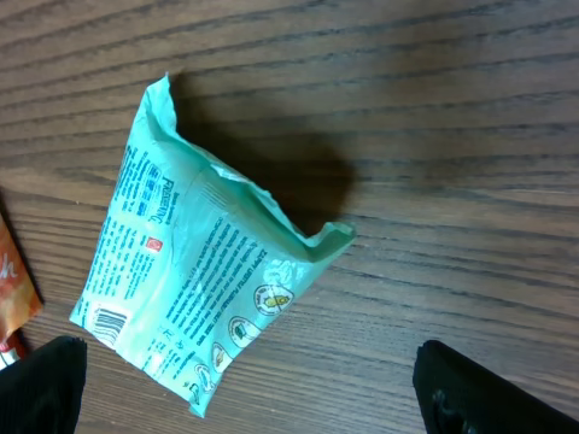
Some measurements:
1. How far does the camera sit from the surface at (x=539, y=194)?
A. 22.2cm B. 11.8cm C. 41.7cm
B
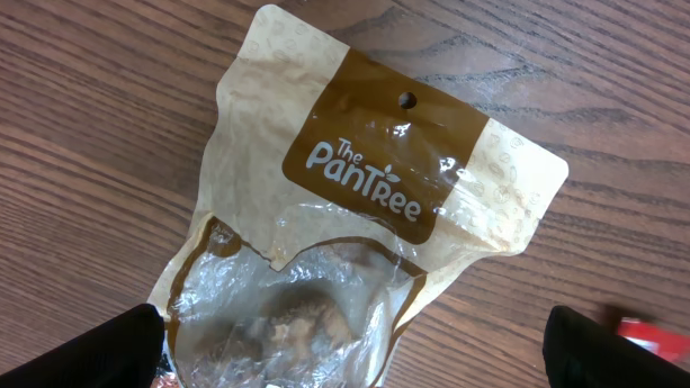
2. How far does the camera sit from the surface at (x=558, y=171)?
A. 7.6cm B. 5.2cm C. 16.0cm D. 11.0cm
C
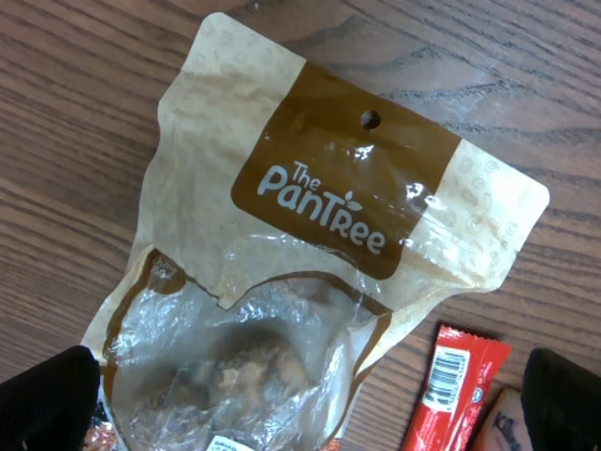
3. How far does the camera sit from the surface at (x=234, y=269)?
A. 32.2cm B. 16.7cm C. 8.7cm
B
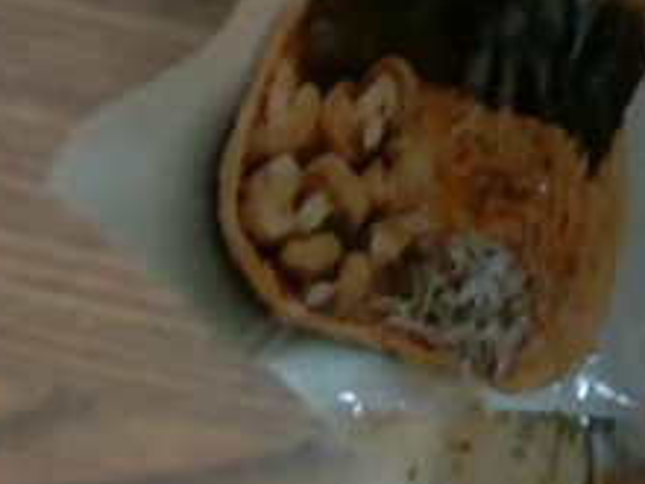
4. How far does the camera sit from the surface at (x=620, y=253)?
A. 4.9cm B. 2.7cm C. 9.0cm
C
